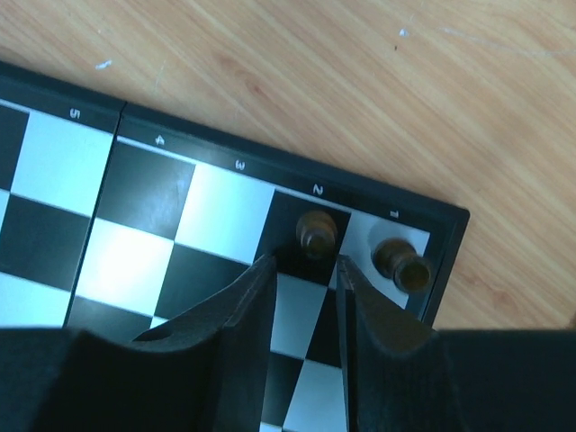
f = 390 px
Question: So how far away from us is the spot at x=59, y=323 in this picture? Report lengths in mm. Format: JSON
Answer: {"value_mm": 161}

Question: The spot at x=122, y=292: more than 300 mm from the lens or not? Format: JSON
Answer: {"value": false}

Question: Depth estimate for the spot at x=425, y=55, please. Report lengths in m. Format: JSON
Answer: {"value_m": 0.159}

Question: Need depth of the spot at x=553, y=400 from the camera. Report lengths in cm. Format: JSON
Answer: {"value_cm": 2.8}

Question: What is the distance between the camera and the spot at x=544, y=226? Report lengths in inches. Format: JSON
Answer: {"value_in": 6.5}

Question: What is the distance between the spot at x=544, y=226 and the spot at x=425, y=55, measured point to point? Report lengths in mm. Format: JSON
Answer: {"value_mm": 93}

